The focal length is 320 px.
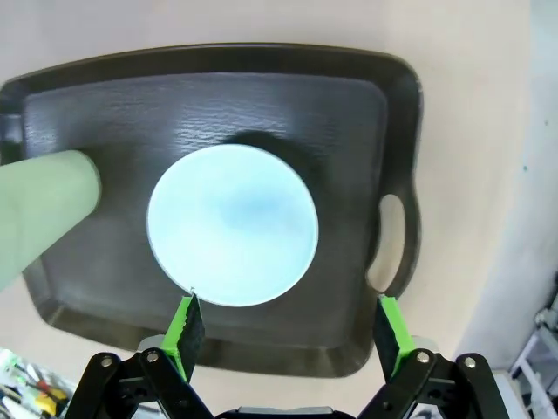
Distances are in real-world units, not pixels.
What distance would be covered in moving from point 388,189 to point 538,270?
1.628 meters

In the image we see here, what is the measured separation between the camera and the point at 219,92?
22.3 centimetres

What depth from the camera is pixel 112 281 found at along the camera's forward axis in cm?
29.0

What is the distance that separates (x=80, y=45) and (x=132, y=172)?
0.130 metres

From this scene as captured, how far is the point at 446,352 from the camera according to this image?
1.005 ft

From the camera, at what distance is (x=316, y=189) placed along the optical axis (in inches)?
9.65

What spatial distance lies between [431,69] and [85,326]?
1.418 feet

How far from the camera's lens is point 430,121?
0.220 m

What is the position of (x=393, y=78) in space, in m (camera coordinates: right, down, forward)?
(0.077, -0.095, 0.197)

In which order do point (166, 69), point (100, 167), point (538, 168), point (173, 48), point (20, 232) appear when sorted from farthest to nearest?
point (538, 168), point (100, 167), point (166, 69), point (173, 48), point (20, 232)

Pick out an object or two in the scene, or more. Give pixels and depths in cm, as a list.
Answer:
- pale green cup [40, 214]: 17.2 cm
- light blue bowl [231, 224]: 20.9 cm

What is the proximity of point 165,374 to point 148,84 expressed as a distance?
21.8 centimetres

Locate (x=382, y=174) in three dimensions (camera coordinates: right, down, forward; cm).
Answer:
(7.6, -3.2, 23.5)

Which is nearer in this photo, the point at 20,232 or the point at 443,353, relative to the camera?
the point at 20,232

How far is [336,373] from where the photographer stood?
0.286m

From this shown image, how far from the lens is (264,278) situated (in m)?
0.215

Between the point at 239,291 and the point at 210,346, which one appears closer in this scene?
the point at 239,291

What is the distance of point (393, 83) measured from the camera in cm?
20.0
